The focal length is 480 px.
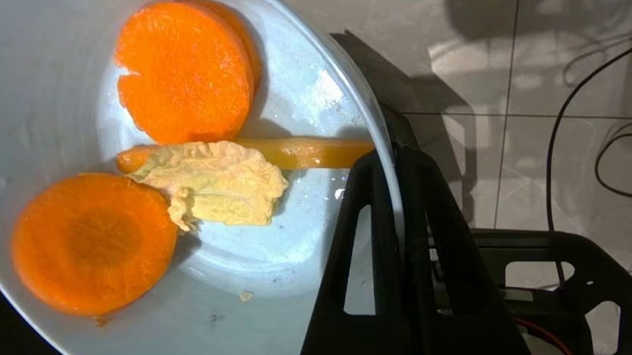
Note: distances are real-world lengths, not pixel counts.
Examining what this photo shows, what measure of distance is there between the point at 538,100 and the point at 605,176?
7.47 inches

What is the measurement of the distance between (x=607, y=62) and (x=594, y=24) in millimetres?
65

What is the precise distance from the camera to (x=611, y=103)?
29.34 inches

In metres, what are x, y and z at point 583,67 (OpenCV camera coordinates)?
(0.422, -0.174, 0.730)

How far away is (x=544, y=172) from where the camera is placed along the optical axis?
2.729 feet

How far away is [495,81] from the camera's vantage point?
2.553 feet

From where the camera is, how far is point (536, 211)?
87.1cm

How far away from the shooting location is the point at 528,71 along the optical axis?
75.5 centimetres

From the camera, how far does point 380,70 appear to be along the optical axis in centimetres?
82.0

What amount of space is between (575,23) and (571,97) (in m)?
0.119

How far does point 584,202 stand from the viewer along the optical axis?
2.750ft

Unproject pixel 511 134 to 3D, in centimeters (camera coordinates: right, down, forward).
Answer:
(34.0, -7.4, 81.5)

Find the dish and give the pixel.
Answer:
(120, 225)

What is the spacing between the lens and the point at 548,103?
0.772 meters

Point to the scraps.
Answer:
(173, 158)

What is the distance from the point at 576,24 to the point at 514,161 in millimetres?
247
